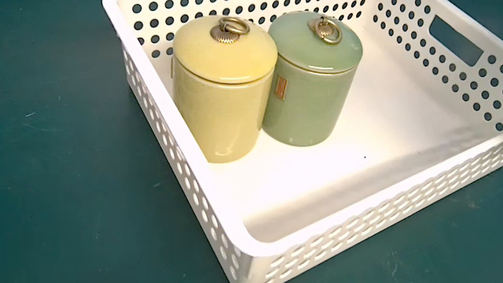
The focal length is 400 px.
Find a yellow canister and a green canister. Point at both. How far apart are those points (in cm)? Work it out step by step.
Yellow canister: at (223, 51), depth: about 27.9 cm
Green canister: at (318, 44), depth: about 30.6 cm
Difference in the image plane: about 7.1 cm
Depth difference = 30.6 - 27.9 = 2.7 cm
Total distance = sqrt(difference in the image plane^2 + depth difference^2) = sqrt(7.1^2 + 2.7^2) = 7.6 cm
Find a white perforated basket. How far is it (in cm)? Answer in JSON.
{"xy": [433, 123], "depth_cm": 40.8}
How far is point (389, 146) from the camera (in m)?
0.376
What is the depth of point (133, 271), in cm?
26.3
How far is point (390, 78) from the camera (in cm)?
44.2
